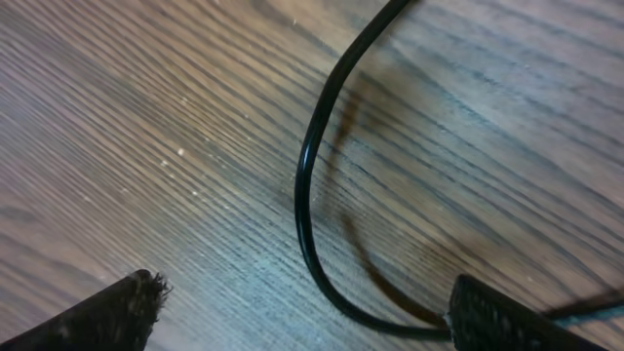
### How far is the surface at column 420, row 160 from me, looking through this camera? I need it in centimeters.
12.0 centimeters

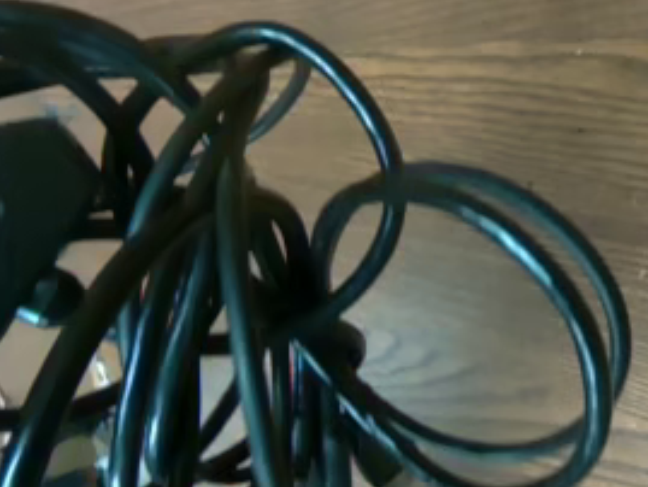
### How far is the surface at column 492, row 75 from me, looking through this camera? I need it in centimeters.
35.4 centimeters

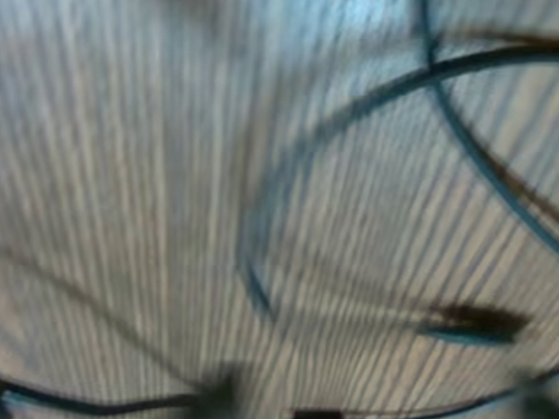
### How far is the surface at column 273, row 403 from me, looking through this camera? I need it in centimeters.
26.7 centimeters

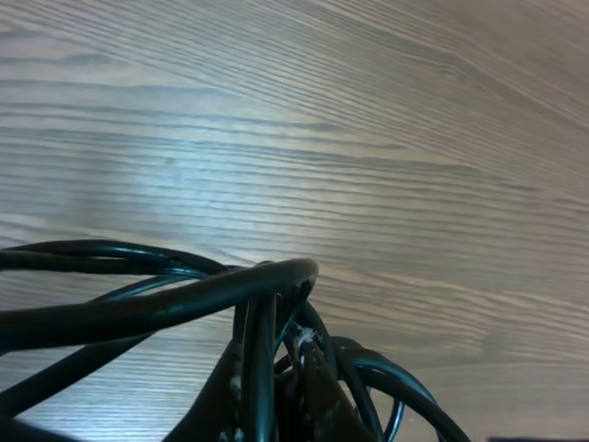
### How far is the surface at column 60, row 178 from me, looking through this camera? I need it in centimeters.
26.4 centimeters

